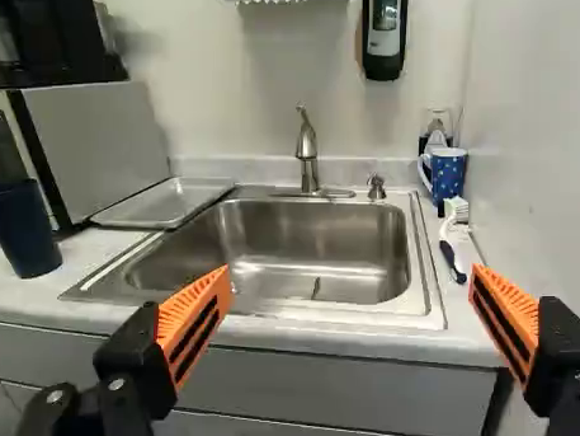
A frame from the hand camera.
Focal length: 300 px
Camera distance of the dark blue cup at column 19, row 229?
0.619 meters
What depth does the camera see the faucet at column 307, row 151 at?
0.650 meters
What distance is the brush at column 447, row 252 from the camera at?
0.520 meters
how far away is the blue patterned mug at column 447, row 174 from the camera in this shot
0.675 meters
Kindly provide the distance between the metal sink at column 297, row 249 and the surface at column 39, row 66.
0.731 meters
